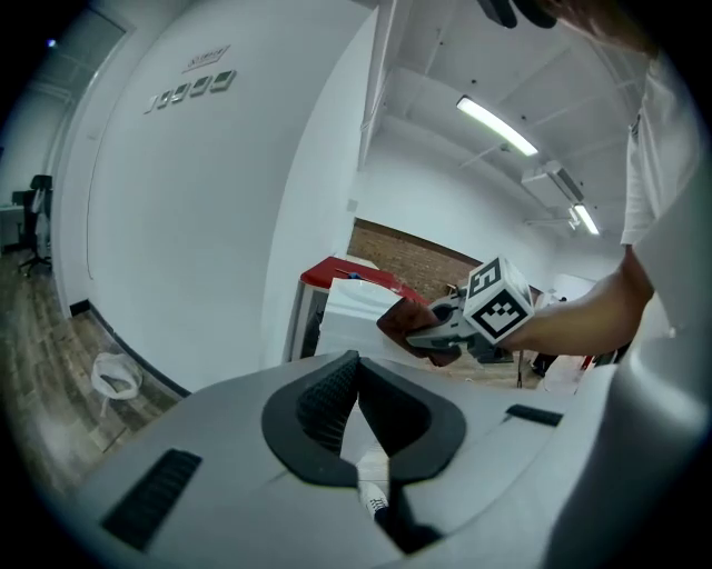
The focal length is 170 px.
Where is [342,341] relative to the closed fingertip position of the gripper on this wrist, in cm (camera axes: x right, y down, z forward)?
(-3.9, 8.0, 23.7)

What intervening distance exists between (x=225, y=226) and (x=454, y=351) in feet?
2.067

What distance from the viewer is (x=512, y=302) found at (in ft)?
0.477

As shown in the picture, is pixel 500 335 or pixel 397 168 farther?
pixel 397 168

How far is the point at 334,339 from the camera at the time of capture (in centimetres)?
34.4

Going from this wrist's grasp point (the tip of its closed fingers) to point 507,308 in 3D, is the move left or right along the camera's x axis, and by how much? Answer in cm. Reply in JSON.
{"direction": "right", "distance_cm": 16.1}

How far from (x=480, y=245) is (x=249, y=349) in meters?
3.821

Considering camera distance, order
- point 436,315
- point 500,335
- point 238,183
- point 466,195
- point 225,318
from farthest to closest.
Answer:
point 466,195 > point 225,318 > point 238,183 > point 436,315 > point 500,335

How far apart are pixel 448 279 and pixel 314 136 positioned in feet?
11.028

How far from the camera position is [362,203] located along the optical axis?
2.685 metres

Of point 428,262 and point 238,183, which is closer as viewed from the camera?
point 238,183

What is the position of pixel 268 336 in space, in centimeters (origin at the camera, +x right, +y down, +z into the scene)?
(-31.6, 20.5, 55.0)

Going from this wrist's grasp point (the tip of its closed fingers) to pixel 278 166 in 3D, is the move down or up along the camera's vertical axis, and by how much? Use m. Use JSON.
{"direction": "up", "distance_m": 0.354}

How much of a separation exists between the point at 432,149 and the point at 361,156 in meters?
1.650

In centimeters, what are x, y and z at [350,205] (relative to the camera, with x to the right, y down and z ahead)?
(-8.7, -117.5, 251.9)

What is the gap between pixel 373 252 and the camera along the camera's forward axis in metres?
2.987

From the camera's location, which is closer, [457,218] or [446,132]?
[446,132]

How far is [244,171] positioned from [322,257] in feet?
3.466

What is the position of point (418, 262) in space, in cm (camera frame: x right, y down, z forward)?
(116.5, -31.3, 303.2)

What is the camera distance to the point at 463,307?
221 mm

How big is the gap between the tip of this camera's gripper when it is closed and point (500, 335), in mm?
176

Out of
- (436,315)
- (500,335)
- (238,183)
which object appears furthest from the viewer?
(238,183)

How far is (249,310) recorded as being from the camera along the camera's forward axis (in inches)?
17.96

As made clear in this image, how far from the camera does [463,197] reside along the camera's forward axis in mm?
2686

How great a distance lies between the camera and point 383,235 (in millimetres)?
2921

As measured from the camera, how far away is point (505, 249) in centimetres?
291.3

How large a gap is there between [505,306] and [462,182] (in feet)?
11.838
